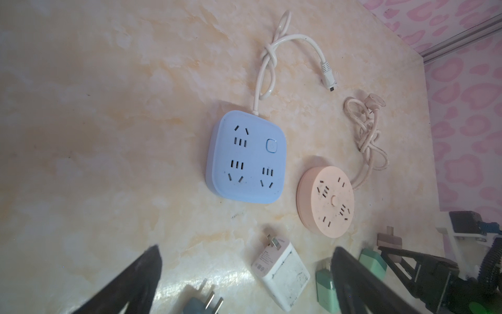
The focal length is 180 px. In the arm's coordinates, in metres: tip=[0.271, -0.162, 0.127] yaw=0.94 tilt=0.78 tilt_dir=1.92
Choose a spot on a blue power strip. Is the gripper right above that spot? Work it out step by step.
Blue power strip: pixel (245, 157)
Where the gripper would land: (194, 220)
Gap right in the picture ≈ 0.049 m
Gap up in the picture ≈ 0.065 m
Picture right, in the arm's axes = (cos(yaw), sin(yaw)) = (cos(0.94), sin(0.94)) = (0.590, 0.808)
Picture up, in the arm's axes = (-sin(yaw), cos(yaw)) = (-0.808, 0.590)
Move = gap right × picture right + gap up × picture up = 0.049 × (0.590, 0.808) + 0.065 × (-0.808, 0.590) = (-0.024, 0.078) m
New position = tip + move = (0.271, -0.162) + (-0.024, 0.078) = (0.247, -0.084) m
Length of the move = √((-0.024)² + 0.078²) = 0.082 m
Lined up (within 0.02 m)? 0.082 ≥ 0.02, so no
